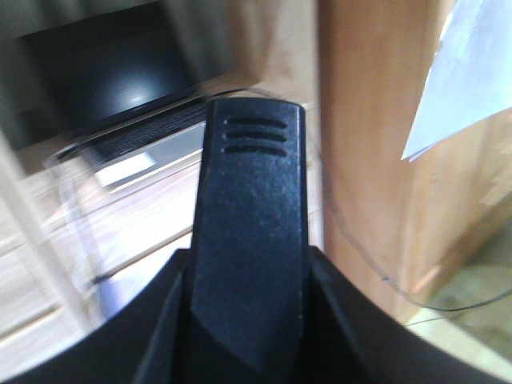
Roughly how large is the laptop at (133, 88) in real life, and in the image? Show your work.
Real span ≈ 31.0 cm
Endpoints: (56, 123), (186, 65)
Span in the image = √((186 − 56)² + (123 − 65)²) = 142 px
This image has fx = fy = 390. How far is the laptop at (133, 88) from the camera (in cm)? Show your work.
Depth = focal length × real span / span in the image = 390 × 31.0 / 142 = 85.1 cm
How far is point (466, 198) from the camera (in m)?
1.129
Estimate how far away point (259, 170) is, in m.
0.112
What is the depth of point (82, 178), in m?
0.709
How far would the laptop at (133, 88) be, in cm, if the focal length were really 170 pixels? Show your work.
Depth = focal length × real span / span in the image = 170 × 31.0 / 142 = 37.1 cm
